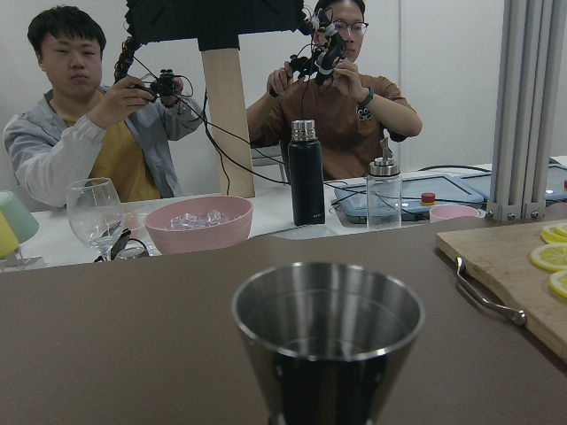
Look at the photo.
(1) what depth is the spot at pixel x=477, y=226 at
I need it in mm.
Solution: 540 mm
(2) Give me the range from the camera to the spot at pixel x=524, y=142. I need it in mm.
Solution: 521 mm
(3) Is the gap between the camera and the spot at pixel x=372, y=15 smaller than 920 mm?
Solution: no
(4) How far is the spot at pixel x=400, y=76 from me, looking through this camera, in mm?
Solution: 2394 mm
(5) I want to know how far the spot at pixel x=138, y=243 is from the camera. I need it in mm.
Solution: 836 mm
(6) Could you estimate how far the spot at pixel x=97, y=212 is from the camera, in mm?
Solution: 590 mm
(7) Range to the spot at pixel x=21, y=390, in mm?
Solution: 323 mm
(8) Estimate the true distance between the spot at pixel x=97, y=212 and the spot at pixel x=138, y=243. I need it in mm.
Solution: 255 mm
